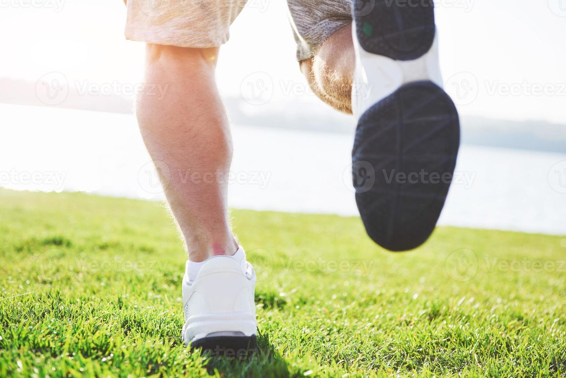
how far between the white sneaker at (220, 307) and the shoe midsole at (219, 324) Going straight from the white sneaker at (220, 307) to the shoe midsole at (219, 324) covers 19 mm.
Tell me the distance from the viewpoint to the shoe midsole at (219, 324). From the viewpoint of this photo, the shoe midsole at (219, 324) is 652 mm away.
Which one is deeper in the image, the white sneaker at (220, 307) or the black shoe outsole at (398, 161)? Of the black shoe outsole at (398, 161) and the white sneaker at (220, 307), the more distant from the viewpoint is the white sneaker.
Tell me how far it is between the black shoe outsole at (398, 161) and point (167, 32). The real-world distance between the black shoe outsole at (398, 161) and point (167, 32) is approximately 314 mm.
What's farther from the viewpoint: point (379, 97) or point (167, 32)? From the camera's viewpoint, the farther of point (379, 97) and point (167, 32) is point (167, 32).
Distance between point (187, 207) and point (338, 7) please Point (187, 207) and point (338, 7) sit about 296 mm from each other.
